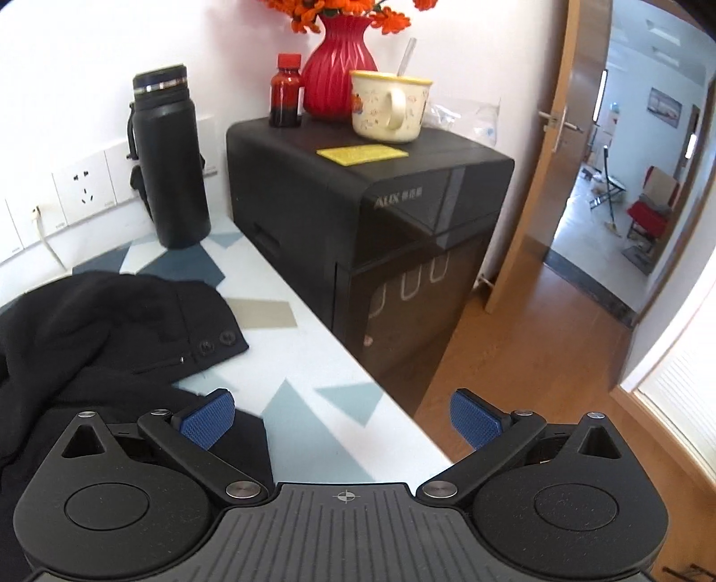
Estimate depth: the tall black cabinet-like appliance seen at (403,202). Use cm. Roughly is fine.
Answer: 30cm.
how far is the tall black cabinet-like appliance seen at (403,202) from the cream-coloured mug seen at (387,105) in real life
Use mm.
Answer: 121mm.
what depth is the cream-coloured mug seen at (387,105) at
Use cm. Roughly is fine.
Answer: 31cm.
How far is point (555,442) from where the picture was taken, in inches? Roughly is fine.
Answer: 3in.
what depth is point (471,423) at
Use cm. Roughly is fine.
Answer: 11cm.
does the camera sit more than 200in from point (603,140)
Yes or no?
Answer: No.
